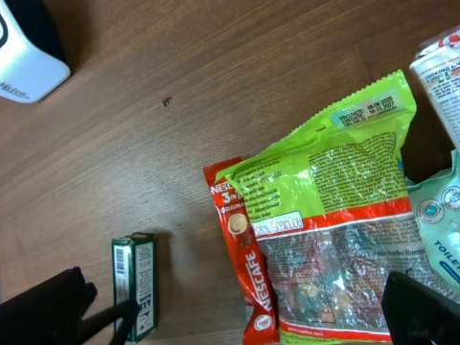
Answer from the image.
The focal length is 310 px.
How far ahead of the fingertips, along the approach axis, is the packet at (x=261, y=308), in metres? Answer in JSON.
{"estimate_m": 0.106}
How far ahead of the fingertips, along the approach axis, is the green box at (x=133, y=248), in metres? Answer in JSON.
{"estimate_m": 0.153}
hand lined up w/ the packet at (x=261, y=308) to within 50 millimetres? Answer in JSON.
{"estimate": false}
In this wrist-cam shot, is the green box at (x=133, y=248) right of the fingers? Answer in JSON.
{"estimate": false}
